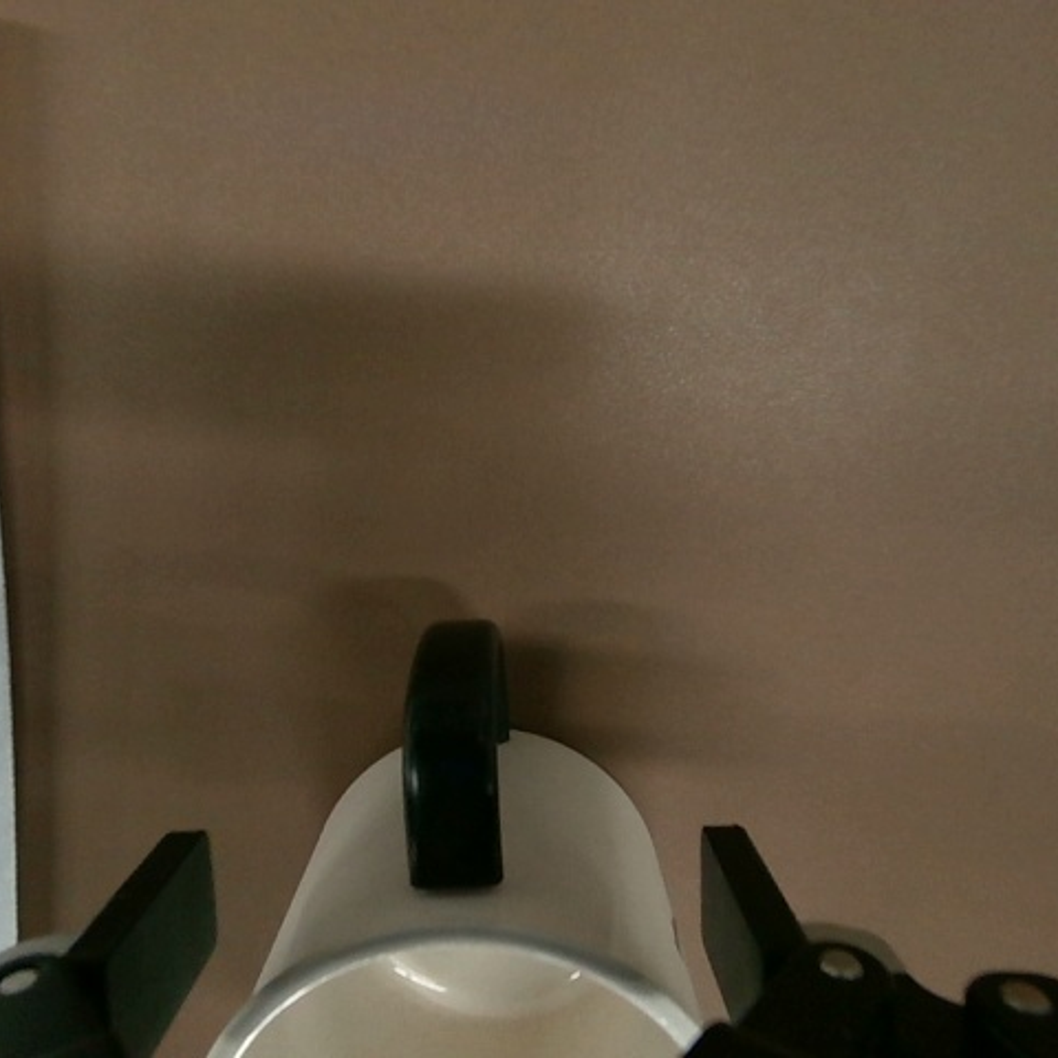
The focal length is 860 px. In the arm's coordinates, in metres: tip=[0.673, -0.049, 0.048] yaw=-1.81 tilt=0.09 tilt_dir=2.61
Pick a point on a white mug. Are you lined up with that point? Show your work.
White mug: at (466, 904)
Going straight down, the gripper lands at: (457, 842)
Offset right in the picture ≈ 0.003 m
Offset up in the picture ≈ 0.004 m
Picture right, in the arm's axes = (cos(yaw), sin(yaw)) = (cos(-1.81), sin(-1.81)) = (-0.237, -0.972)
Picture up, in the arm's axes = (-sin(yaw), cos(yaw)) = (0.972, -0.237)
Move = offset right × picture right + offset up × picture up = 0.003 × (-0.237, -0.972) + 0.004 × (0.972, -0.237) = (0.003, -0.004) m
Target = tip + move = (0.673, -0.049) + (0.003, -0.004) = (0.676, -0.053) m
Distance to move = √(0.003² + (-0.004)²) = 0.005 m
Lined up (within 0.02 m)? 0.005 < 0.02, so yes
